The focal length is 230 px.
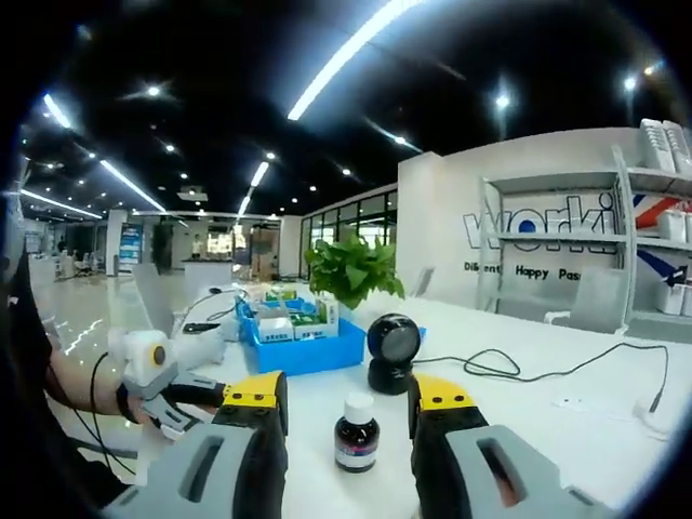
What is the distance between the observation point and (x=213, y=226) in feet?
18.000

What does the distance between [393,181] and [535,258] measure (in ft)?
10.314

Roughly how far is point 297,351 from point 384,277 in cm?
45.4

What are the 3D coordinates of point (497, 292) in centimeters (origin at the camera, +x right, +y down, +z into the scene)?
(160.8, 29.4, 221.4)

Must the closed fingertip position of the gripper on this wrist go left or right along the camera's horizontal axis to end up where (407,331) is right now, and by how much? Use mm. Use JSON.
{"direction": "right", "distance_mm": 73}

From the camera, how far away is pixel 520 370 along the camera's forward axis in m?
0.375

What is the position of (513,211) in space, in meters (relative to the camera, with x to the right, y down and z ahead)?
(1.801, -0.630, 2.111)

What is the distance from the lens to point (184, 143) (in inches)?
106.03

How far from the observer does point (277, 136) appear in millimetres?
3101

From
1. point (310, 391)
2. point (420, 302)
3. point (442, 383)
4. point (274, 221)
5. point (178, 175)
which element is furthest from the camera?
point (274, 221)

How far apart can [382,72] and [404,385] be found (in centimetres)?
267.9

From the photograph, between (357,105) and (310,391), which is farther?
(357,105)

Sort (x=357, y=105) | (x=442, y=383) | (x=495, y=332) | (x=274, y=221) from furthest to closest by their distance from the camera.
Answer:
(x=274, y=221)
(x=357, y=105)
(x=495, y=332)
(x=442, y=383)

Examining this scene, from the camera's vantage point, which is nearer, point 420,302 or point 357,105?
point 420,302

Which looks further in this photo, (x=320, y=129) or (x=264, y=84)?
(x=320, y=129)

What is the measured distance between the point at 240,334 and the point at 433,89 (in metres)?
2.814

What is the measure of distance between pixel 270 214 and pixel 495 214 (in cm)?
580.0

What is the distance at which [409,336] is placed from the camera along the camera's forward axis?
358 mm

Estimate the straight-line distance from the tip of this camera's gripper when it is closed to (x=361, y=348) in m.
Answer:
0.356

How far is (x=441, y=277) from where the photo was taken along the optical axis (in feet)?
9.652

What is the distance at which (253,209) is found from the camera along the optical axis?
19.665 ft

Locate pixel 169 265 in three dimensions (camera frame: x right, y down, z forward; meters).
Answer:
(-5.039, -0.027, 4.687)

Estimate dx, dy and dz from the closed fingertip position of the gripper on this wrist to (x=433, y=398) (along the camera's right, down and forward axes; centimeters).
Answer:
(2.0, -0.1, -4.9)

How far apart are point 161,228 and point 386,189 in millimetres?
6009

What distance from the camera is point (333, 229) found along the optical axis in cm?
594.5

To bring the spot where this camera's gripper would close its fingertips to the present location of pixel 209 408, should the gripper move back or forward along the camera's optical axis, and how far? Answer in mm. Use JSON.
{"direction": "forward", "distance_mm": 71}

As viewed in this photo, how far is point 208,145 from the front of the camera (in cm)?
298.2
